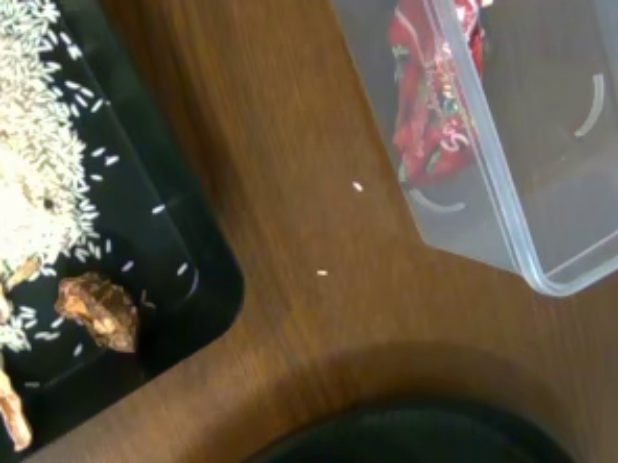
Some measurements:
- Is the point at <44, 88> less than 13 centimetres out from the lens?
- No
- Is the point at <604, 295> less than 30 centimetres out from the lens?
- No
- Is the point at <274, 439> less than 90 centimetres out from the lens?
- Yes
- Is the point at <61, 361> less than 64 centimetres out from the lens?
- Yes
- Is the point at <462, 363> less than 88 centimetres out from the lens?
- Yes
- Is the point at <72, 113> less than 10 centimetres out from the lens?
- No
